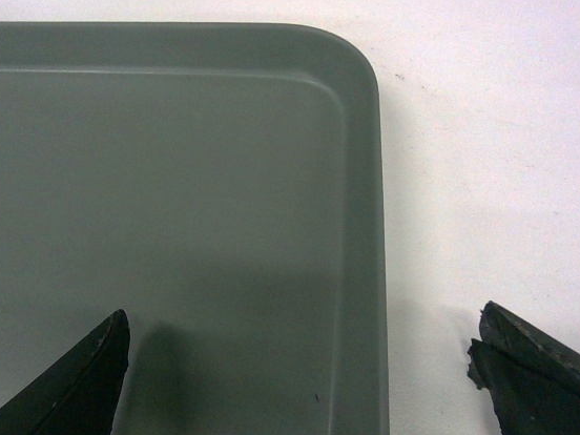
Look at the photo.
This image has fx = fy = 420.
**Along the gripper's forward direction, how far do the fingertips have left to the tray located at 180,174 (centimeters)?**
approx. 4.7 centimeters

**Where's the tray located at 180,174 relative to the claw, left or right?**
left

